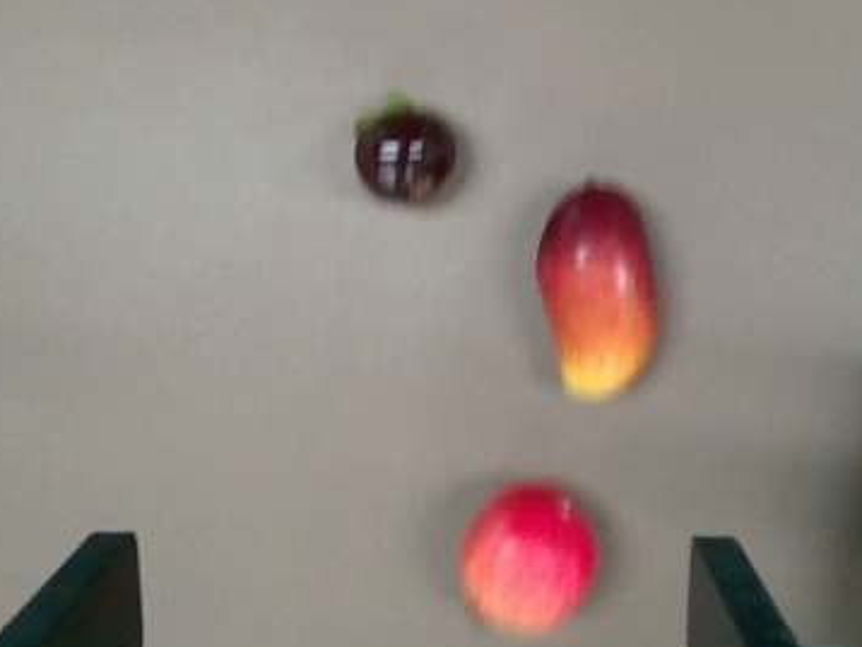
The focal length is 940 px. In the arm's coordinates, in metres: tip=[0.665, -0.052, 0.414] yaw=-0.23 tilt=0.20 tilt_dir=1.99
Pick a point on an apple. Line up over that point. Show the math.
Apple: pixel (530, 544)
Spot straight below the gripper: (538, 377)
Error right in the picture ≈ -0.003 m
Error up in the picture ≈ -0.085 m
Picture right, in the arm's axes = (cos(yaw), sin(yaw)) = (cos(-0.23), sin(-0.23)) = (0.974, -0.228)
Picture up, in the arm's axes = (-sin(yaw), cos(yaw)) = (0.228, 0.974)
Move = error right × picture right + error up × picture up = -0.003 × (0.974, -0.228) + (-0.085) × (0.228, 0.974) = (-0.022, -0.082) m
Goal = tip + move = (0.665, -0.052) + (-0.022, -0.082) = (0.643, -0.134) m
Distance to move = √((-0.022)² + (-0.082)²) = 0.085 m
Already lined up (within 0.02 m)? 0.085 ≥ 0.02, so no
